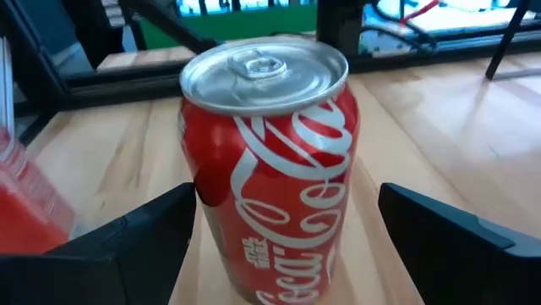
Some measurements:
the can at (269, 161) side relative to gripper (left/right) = left
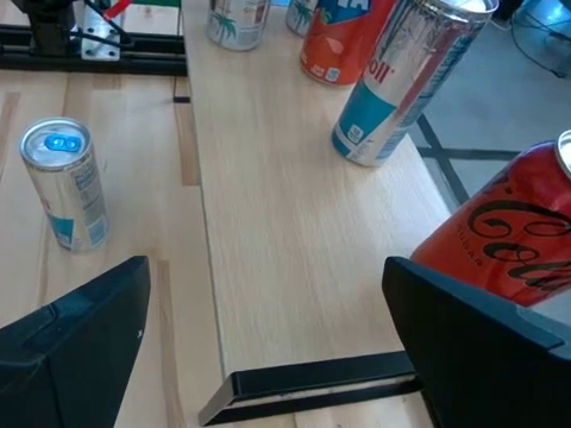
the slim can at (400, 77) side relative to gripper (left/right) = right
